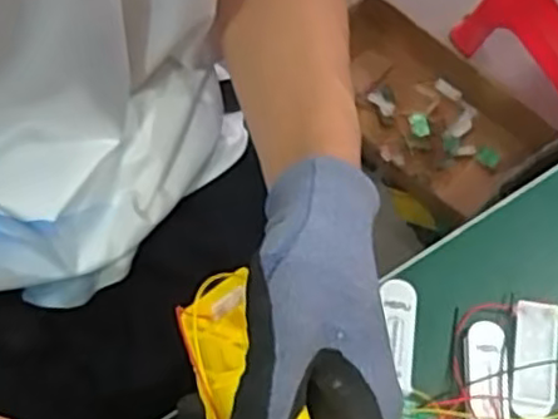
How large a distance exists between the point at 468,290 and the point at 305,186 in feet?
0.408

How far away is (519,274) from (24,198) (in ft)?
0.887

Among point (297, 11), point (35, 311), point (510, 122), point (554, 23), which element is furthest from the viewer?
point (510, 122)

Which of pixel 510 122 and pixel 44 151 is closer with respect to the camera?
pixel 44 151

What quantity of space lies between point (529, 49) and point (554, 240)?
0.867m

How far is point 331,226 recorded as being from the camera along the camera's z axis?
0.309m

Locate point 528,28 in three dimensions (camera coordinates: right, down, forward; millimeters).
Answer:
(374, -272, 1190)

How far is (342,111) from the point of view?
1.202ft

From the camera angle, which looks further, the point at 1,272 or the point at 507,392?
the point at 1,272

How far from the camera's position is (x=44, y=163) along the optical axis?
0.429 meters

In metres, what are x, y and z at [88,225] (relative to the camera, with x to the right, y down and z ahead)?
(-0.113, 0.009, 0.447)

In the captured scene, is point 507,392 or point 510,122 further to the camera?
point 510,122

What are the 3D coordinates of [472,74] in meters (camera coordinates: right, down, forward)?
(0.316, -0.220, 1.288)

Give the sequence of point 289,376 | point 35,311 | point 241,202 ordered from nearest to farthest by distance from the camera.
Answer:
point 289,376
point 35,311
point 241,202

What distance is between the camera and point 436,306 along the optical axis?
0.394 meters

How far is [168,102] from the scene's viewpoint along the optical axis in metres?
0.474

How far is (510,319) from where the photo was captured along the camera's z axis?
0.390 metres

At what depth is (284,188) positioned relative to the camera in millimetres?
337

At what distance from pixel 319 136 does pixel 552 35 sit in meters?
0.902

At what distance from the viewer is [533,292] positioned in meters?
0.396

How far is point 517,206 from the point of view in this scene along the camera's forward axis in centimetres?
42.0

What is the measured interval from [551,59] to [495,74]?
12.2cm

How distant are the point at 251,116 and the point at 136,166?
0.096 meters
